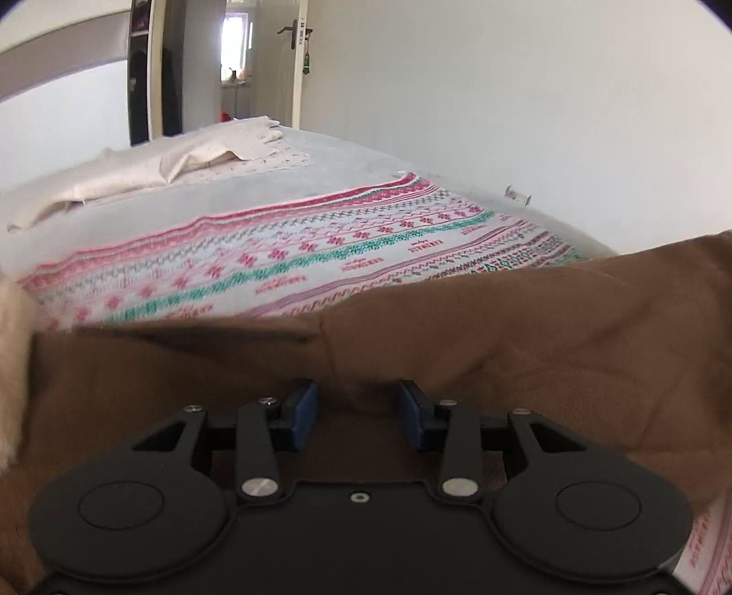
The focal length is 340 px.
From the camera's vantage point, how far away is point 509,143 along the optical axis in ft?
2.904

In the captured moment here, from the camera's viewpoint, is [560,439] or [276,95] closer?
[560,439]

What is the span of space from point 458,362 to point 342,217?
0.206m

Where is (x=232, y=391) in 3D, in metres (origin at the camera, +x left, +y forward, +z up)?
(0.050, 0.125, -0.031)

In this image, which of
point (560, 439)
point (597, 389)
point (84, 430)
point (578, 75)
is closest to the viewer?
point (560, 439)

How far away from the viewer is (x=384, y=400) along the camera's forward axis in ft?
0.433

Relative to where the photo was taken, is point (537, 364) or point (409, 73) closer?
point (537, 364)

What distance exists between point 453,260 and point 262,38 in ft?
6.978

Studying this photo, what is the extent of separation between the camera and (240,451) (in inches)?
2.86

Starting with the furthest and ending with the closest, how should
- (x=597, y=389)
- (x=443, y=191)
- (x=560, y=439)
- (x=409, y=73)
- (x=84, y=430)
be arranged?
1. (x=409, y=73)
2. (x=443, y=191)
3. (x=597, y=389)
4. (x=84, y=430)
5. (x=560, y=439)

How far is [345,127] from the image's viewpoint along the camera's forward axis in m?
1.386

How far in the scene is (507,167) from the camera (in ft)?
3.044

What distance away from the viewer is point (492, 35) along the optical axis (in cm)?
73.2

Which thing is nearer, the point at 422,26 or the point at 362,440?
the point at 362,440

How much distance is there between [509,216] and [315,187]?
0.730ft

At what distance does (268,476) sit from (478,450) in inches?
1.91

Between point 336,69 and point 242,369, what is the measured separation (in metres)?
1.598

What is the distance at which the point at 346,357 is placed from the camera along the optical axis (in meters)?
0.134

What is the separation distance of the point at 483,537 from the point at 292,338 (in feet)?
0.345

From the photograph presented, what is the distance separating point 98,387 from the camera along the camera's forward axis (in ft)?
0.368

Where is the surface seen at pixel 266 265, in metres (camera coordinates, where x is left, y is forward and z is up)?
(0.063, 0.225, 0.031)

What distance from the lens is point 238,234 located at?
0.883 ft

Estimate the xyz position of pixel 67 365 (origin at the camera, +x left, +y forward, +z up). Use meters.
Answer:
(0.136, 0.115, -0.025)
